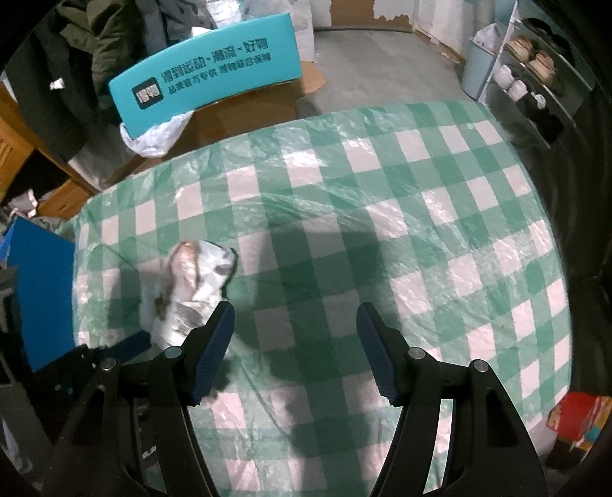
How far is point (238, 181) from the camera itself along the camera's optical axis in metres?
0.221

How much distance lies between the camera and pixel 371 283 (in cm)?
19.0

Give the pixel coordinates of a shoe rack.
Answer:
[535, 76]

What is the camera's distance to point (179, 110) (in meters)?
0.338

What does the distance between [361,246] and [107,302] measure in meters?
0.277

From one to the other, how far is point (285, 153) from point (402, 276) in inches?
6.26

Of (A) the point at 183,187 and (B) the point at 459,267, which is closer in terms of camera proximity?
(B) the point at 459,267

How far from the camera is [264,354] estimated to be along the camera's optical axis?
0.183 m

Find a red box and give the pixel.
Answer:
(577, 420)

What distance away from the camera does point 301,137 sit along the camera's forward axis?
218 millimetres

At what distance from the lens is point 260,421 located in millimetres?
161

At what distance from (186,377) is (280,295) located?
0.440 feet

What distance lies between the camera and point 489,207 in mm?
182

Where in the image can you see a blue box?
(38,294)

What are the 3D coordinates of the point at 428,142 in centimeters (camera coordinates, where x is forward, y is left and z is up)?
(20.7, -14.3, 11.4)

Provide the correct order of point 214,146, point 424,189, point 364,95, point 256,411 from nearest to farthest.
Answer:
point 256,411 → point 424,189 → point 214,146 → point 364,95

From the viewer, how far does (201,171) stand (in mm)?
224

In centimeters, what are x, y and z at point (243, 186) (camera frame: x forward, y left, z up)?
(22.0, 5.2, 5.9)

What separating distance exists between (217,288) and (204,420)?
0.425 feet

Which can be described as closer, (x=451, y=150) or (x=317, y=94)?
(x=451, y=150)
